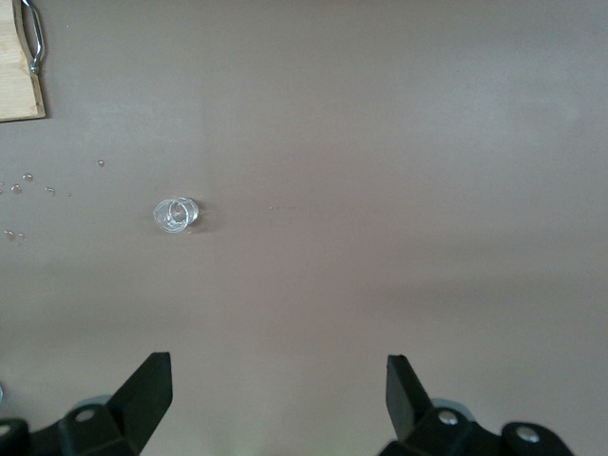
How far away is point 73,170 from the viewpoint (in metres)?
0.573

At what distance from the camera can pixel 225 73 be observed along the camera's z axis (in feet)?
1.792

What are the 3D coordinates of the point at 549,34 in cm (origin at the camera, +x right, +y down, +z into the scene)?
(35.8, -28.7, 53.6)

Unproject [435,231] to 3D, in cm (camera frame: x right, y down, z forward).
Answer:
(20.8, 0.3, 59.1)

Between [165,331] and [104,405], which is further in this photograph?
[165,331]

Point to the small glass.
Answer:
[176,216]

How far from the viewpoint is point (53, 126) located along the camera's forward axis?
1.838 ft

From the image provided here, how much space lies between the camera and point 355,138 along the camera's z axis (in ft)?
1.852

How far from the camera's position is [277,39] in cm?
53.8

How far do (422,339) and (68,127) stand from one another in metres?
0.663

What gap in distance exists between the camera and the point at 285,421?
2.145ft

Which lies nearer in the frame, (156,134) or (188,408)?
(156,134)

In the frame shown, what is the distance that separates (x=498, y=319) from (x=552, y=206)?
8.06 inches

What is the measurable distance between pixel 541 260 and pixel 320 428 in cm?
47.7

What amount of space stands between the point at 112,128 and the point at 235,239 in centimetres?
25.3

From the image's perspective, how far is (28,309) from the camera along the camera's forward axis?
24.18 inches

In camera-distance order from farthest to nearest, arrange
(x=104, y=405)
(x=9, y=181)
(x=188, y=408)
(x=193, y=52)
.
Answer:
(x=188, y=408), (x=9, y=181), (x=193, y=52), (x=104, y=405)

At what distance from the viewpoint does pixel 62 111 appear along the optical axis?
556mm
